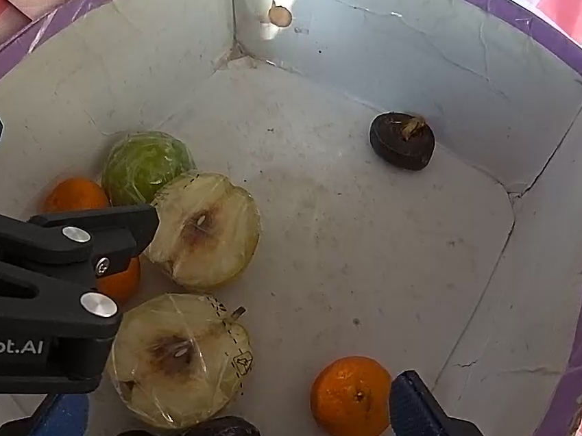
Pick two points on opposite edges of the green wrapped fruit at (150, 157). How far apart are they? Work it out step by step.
Real size ≈ 5.2 cm
Opposite edges: (106, 193), (176, 138)
Apparent size = √((176 − 106)² + (193 − 138)²) = 89 px
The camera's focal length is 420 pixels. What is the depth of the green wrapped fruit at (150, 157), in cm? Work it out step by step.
Depth = focal length × real size / apparent size = 420 × 5.2 / 89 = 24.5 cm
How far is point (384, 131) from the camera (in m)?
0.240
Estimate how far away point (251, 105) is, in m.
0.283
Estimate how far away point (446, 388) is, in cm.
18.1
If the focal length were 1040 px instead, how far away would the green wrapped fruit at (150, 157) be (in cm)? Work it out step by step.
Depth = focal length × real size / apparent size = 1040 × 5.2 / 89 = 60.8 cm
